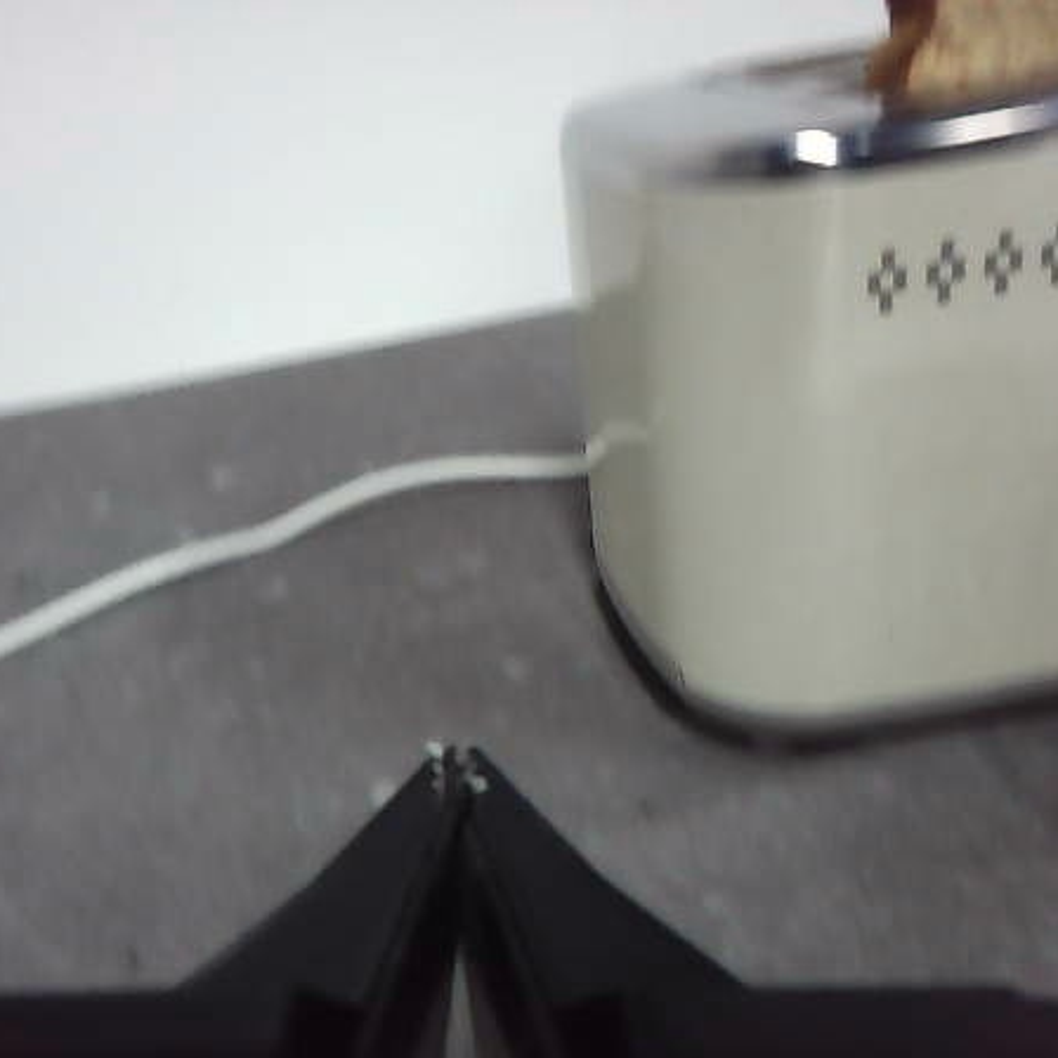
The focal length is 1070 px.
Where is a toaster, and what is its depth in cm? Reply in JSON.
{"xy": [889, 341], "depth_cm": 24.4}
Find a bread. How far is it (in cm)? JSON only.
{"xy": [950, 48], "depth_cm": 24.4}
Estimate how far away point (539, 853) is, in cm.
10.2
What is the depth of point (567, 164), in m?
0.317
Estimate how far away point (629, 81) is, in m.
0.729
